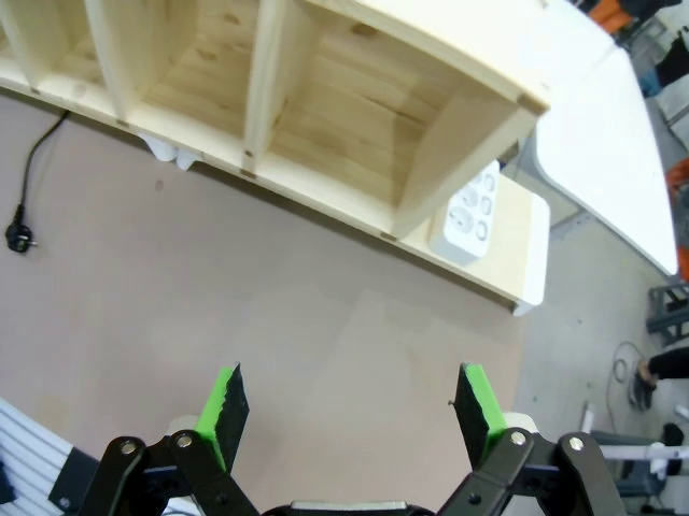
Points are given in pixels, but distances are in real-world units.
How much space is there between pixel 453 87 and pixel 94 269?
51.2cm

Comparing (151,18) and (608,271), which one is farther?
(608,271)

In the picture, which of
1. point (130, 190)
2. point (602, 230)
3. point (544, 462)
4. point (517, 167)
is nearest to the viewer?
point (544, 462)

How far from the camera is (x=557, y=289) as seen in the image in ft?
6.02

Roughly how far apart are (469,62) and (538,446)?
0.776 ft

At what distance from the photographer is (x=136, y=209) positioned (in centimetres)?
46.3

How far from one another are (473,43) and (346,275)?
13.65 inches

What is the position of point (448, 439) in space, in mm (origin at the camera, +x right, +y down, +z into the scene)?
(142, 238, 491)

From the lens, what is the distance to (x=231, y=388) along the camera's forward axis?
125 millimetres

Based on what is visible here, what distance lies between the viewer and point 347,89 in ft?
1.69

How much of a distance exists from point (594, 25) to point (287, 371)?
1.84 m

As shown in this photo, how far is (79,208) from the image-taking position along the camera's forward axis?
0.44 m

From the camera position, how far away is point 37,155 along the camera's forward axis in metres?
0.43

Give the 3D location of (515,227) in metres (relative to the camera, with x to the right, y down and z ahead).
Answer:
(0.265, -0.061, 0.571)

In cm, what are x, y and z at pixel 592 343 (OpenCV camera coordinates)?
(135.0, 42.1, 181.4)

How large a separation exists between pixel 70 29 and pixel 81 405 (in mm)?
525

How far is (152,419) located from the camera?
396 millimetres

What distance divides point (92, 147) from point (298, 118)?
0.31 m

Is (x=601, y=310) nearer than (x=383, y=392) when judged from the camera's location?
No

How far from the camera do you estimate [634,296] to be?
6.768 feet

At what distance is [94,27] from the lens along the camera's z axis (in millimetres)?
276

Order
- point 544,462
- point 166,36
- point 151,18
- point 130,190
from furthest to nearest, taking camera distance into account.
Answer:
point 130,190, point 166,36, point 151,18, point 544,462

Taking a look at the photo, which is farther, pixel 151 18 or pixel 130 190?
pixel 130 190
